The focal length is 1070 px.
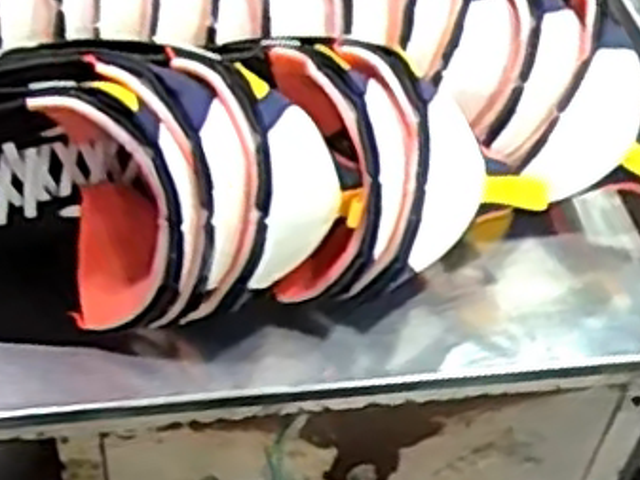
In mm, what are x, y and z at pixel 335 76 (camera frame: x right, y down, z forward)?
(8, -91, 601)

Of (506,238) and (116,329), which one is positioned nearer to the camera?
(116,329)

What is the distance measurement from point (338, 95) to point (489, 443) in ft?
0.817

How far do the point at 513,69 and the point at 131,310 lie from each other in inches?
10.63

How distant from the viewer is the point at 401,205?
588 millimetres

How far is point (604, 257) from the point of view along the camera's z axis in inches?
27.72

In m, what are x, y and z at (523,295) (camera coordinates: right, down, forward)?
(0.132, 0.036, 0.701)

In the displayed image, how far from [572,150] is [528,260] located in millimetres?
82

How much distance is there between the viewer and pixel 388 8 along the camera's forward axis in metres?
0.642

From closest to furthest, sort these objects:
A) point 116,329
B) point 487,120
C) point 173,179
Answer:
point 173,179 → point 116,329 → point 487,120

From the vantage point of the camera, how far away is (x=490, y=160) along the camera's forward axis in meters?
0.657

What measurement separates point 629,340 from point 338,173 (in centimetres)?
20.6

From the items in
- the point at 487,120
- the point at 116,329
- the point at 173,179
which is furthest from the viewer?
the point at 487,120

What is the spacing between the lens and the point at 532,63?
64.9cm

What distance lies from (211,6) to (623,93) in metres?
0.256

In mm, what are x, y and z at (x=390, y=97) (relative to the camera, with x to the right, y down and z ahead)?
(39, -79, 601)

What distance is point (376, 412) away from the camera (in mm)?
644

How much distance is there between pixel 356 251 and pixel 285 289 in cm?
5.0

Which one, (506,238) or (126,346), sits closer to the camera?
(126,346)

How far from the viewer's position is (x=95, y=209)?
63.3cm

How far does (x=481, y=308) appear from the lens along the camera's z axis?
2.297 feet

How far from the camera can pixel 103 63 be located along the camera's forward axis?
0.550 m
